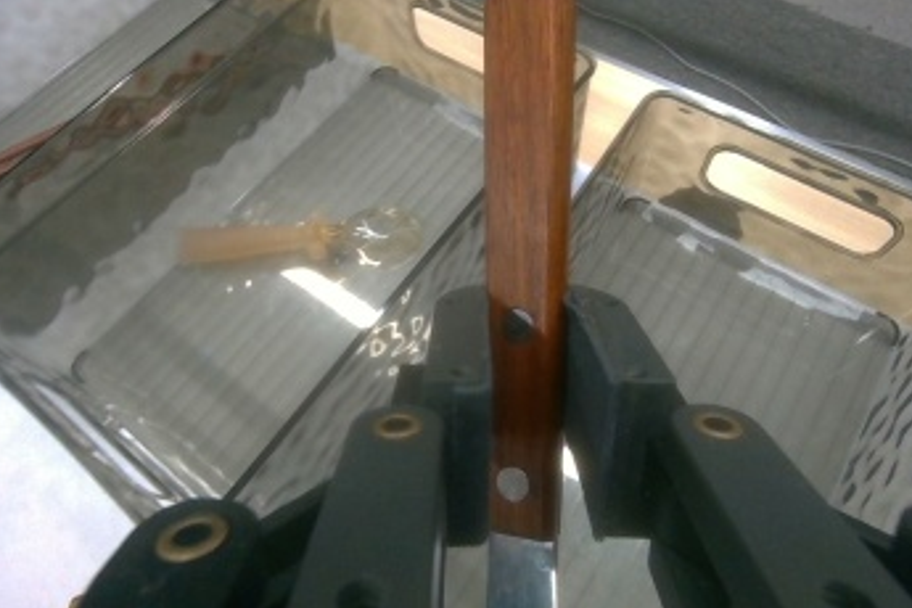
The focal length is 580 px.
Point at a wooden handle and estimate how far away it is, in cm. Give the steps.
Location: (532, 11)
Edge pixels: (487, 257), (567, 257)
Apparent size = 567 − 487 = 80 px
True size ≈ 1.2 cm
Distance = focal length × true size / apparent size = 580 × 1.2 / 80 = 8.7 cm
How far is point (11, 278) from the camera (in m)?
0.247
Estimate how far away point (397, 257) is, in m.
0.311
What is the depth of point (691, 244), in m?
0.306
